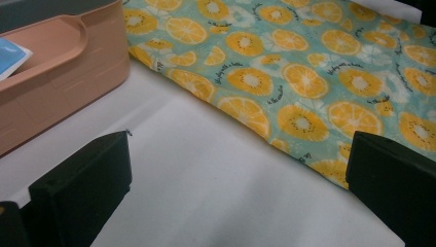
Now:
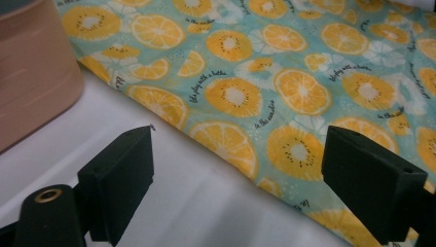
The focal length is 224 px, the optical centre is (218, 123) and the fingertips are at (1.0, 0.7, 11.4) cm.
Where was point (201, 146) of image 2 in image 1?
[225, 115]
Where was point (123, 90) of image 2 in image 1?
[163, 72]
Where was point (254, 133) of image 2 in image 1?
[267, 107]
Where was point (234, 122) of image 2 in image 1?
[252, 98]
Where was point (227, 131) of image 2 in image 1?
[246, 103]
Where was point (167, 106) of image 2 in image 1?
[199, 84]
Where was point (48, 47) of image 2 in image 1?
[117, 33]
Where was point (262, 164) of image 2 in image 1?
[274, 129]
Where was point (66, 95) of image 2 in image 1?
[120, 74]
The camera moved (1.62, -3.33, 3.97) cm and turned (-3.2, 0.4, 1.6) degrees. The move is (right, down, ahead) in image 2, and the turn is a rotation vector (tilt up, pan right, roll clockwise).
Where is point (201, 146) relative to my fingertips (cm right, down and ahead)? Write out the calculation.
Same point in image 1: (225, 115)
Lens distortion: small
Without the rotation = (225, 115) rotated by (3.2, -0.4, -1.6) degrees = (223, 102)
Disparity in y = 102 - 146 = -44 px
Pixels from centre = 102 - 123 = -21 px
Depth = (focal length * move down - pixels from centre * move ahead) / disparity = (224 * (-3.33) - (-21) * 3.97) / (-44) = (-745.92 - (-83.37)) / (-44) = -662.55 / (-44) = 15.1 cm
Right of the camera = (x - centre x) * depth / focal length = (201 - 218) * 15.1 / 224 = -1.1 cm
Down from the camera = (y - centre y) * depth / focal length = (146 - 123) * 15.1 / 224 = 1.6 cm
From the fingertips = (right, down, depth) - fingertips = (-1.1, 1.6, 15.1) - (1.0, 0.7, 11.4) = (-2.1, 0.9, 3.7) cm
Between the fingers? no
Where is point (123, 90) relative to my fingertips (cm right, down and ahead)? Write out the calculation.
Same point in image 1: (163, 72)
Lens distortion: small
Without the rotation = (163, 72) rotated by (3.2, -0.4, -1.6) degrees = (159, 60)
Disparity in x = 159 - 123 = 36 px
Pixels from centre = 159 - 218 = -59 px
Depth = (focal length * move right - pixels from centre * move ahead) / disparity = (224 * 1.62 - (-59) * 3.97) / 36 = (362.88 - (-234.23)) / 36 = 597.11 / 36 = 16.6 cm
Right of the camera = (x - centre x) * depth / focal length = (123 - 218) * 16.6 / 224 = -7.0 cm
Down from the camera = (y - centre y) * depth / focal length = (90 - 123) * 16.6 / 224 = -2.4 cm
From the fingertips = (right, down, depth) - fingertips = (-7.0, -2.4, 16.6) - (1.0, 0.7, 11.4) = (-8.0, -3.1, 5.2) cm
Between the fingers? no
